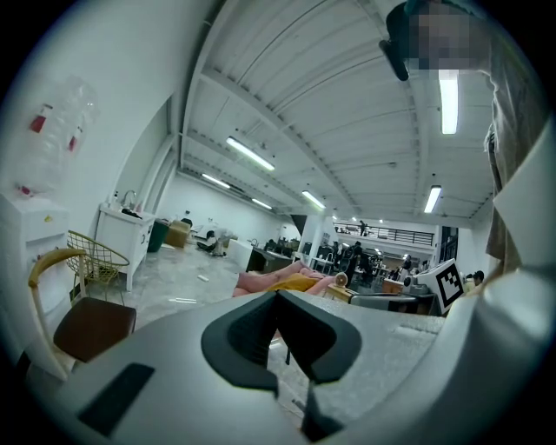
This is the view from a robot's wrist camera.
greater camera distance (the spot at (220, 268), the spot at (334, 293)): the spot at (220, 268)
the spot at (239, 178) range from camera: 495 cm
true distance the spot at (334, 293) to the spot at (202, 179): 557 cm
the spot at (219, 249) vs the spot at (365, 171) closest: the spot at (365, 171)
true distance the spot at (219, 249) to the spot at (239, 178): 282 cm
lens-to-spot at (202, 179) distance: 460 cm
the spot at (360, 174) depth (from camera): 261 cm
